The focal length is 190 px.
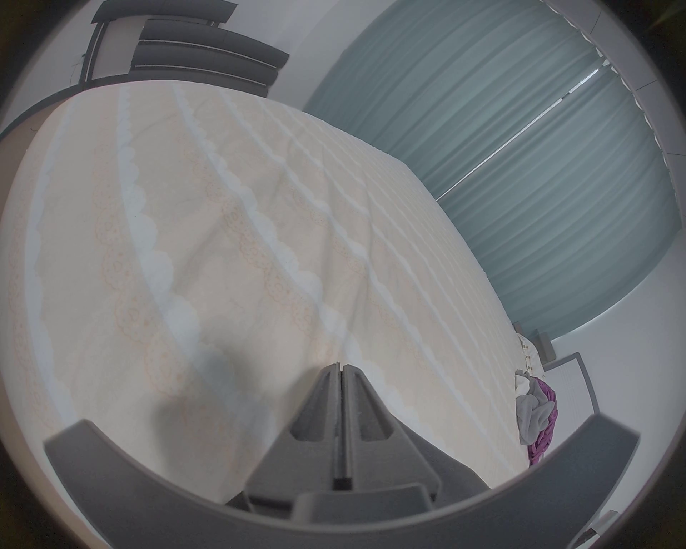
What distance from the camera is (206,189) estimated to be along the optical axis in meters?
0.112

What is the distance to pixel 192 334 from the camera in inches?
2.84

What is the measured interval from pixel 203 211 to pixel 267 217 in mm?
49

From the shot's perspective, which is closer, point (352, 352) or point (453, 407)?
point (352, 352)

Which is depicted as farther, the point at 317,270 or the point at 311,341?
the point at 317,270

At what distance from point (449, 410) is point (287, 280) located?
8.40 inches

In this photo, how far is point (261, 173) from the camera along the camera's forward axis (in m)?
0.157

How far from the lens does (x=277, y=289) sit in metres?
0.114

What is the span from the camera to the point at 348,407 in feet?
0.201

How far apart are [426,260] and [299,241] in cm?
25.2

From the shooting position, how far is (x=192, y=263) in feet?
0.283

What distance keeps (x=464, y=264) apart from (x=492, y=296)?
41.7 centimetres

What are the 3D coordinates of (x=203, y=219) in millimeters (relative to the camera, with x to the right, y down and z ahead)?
(-91, -36, 101)

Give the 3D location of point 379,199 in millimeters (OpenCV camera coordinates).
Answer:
(67, -137, 321)

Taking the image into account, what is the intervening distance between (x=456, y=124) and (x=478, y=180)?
46.1 cm

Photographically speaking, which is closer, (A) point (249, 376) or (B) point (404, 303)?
(A) point (249, 376)

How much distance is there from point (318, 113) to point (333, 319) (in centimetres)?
218.0

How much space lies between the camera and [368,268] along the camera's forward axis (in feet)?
0.602

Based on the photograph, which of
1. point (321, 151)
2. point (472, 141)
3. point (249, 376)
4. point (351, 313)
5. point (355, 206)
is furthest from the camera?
point (472, 141)

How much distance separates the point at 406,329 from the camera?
0.577 ft

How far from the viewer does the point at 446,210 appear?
51.40 inches

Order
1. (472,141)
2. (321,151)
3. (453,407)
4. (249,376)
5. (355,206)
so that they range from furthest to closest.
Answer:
(472,141) → (321,151) → (355,206) → (453,407) → (249,376)

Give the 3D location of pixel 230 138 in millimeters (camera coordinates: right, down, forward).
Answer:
(-124, -151, 156)
